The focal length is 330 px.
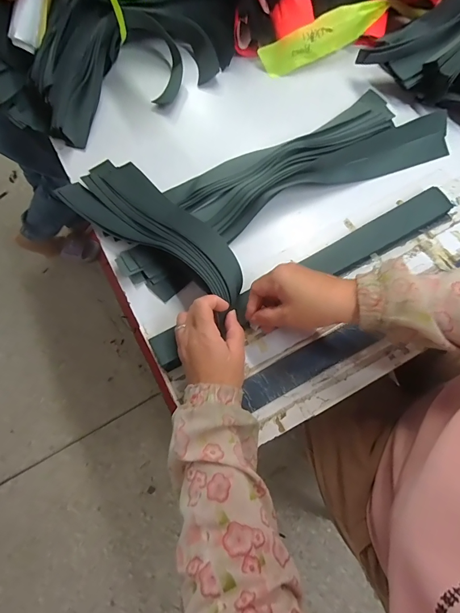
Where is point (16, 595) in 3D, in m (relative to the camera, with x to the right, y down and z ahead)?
(-0.626, 0.846, 0.980)

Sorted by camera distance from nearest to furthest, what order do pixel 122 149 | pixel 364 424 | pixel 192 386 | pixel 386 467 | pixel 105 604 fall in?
pixel 192 386
pixel 386 467
pixel 364 424
pixel 122 149
pixel 105 604

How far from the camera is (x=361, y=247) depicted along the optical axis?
463 millimetres

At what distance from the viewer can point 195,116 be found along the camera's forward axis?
0.573m

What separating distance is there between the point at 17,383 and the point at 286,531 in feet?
3.339

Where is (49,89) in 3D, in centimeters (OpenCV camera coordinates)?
(-27.1, -32.5, 50.3)

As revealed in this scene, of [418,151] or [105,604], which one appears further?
[105,604]

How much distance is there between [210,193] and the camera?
1.616 feet

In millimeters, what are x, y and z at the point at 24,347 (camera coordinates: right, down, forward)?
(-750, 150, 1224)

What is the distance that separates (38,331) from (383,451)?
3.981 feet

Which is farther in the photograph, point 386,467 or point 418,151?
point 418,151

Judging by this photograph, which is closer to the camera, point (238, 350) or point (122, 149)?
point (238, 350)

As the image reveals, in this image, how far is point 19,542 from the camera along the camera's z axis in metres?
1.042

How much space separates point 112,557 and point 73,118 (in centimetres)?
114.3

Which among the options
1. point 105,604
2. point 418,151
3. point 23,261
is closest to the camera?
point 418,151

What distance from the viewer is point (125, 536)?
1.053m

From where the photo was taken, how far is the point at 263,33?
22.13 inches

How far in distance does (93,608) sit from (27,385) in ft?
2.301

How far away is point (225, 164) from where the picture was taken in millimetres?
517

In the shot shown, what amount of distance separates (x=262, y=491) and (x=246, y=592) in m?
0.090

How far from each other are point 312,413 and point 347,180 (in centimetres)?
34.1

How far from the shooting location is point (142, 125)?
56.1cm

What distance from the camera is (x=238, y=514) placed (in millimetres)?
294
